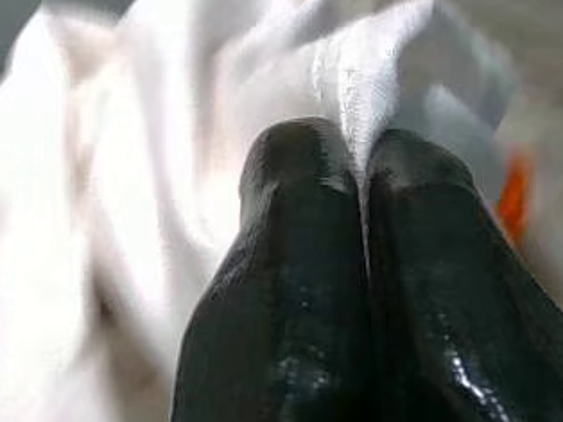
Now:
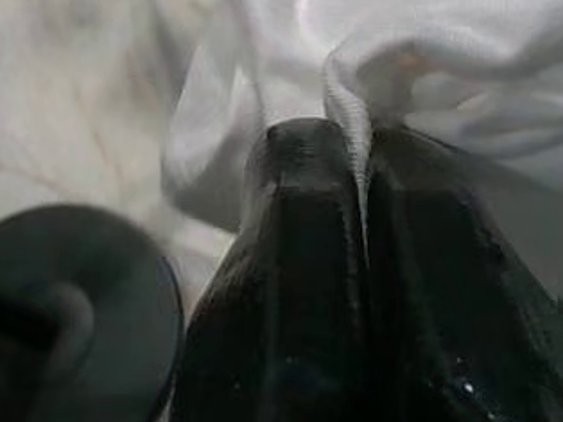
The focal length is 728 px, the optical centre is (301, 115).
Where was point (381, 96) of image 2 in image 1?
moved
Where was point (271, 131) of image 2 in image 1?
on the gripper
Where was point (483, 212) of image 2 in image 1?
on the gripper
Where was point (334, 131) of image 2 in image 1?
moved
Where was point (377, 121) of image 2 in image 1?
moved
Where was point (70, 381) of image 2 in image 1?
out of view
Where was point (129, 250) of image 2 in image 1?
out of view
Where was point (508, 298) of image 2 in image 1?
on the gripper
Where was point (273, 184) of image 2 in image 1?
on the gripper
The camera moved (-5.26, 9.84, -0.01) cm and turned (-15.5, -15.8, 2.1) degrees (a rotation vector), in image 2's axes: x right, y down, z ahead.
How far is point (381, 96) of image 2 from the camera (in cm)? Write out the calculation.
In image 1: it moved, so can't triangulate
Depth ≈ 8.6 cm
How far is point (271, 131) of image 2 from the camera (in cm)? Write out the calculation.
In image 1: it moves with the camera, so can't triangulate
Depth ≈ 8.2 cm
